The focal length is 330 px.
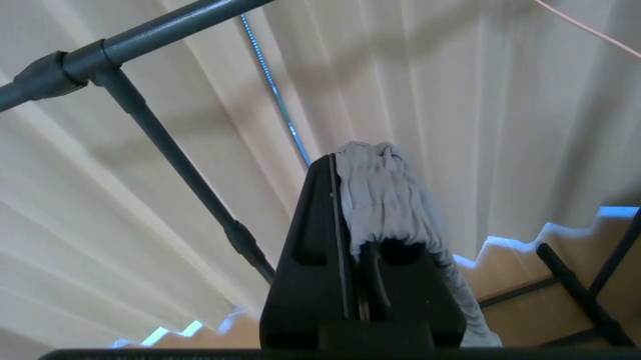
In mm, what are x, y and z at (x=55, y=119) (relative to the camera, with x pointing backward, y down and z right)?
(-580, -106, -469)

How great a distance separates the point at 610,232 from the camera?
1.118m

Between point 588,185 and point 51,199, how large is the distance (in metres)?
1.433

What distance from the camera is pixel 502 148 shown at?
0.845 meters

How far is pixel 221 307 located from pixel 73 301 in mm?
481

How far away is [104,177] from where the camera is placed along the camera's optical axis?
2.313 feet

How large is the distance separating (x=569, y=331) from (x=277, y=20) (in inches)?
45.80

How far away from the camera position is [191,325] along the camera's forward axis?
4.319 ft

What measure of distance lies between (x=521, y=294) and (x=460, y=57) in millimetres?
844

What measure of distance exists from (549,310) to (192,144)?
1.145 metres

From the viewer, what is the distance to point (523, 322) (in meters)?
1.013

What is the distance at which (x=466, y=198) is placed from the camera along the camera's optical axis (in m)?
0.932

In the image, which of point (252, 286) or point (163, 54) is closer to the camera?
point (163, 54)

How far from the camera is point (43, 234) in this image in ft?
2.656

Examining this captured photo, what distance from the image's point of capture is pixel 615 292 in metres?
0.989

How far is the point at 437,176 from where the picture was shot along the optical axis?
0.894 m

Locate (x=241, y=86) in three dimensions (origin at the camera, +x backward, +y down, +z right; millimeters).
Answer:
(-609, -172, -142)

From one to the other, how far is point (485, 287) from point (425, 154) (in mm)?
599

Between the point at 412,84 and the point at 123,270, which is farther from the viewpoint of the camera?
the point at 123,270

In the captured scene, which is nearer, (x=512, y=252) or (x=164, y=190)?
(x=164, y=190)

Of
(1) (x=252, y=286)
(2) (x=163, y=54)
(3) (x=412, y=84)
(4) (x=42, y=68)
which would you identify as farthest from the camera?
(1) (x=252, y=286)

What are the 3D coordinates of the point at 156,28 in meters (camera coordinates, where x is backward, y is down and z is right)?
(-0.250, -0.115, -0.124)

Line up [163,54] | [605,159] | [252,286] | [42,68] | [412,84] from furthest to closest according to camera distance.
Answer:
[252,286] → [605,159] → [412,84] → [163,54] → [42,68]
